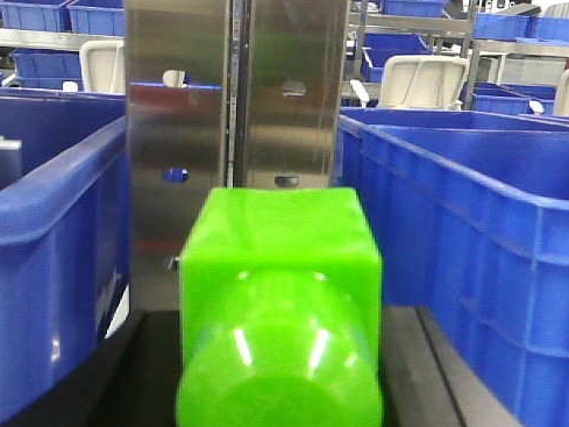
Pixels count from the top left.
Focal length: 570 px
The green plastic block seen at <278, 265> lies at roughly 9 centimetres from the camera.
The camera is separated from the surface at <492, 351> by 32 centimetres.
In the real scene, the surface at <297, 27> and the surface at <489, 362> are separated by 21 centimetres, point to point.
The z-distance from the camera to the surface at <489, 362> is 32 centimetres.
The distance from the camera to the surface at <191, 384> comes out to 8 centimetres.
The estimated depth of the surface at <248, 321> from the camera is 8 centimetres.
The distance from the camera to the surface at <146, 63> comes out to 26 centimetres.
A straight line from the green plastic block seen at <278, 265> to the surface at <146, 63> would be 20 centimetres long.
